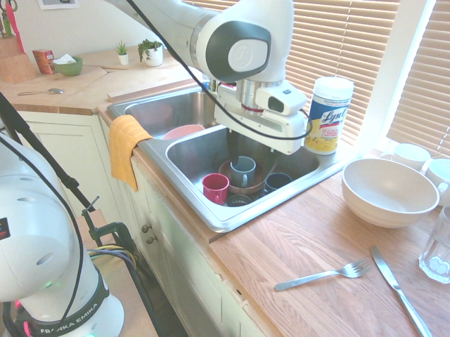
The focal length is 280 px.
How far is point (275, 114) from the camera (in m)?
0.472
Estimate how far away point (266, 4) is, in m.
0.389
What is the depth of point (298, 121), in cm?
46.3
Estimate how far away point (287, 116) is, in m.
0.460
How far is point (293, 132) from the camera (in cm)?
46.8
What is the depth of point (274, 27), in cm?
40.8
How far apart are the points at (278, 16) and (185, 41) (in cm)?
13.8
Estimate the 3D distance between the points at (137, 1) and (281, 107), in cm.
26.0
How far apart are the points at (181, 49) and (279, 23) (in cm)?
15.2
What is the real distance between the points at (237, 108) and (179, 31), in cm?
17.6
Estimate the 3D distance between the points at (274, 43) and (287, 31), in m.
0.026
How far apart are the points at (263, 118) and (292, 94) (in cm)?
7.0
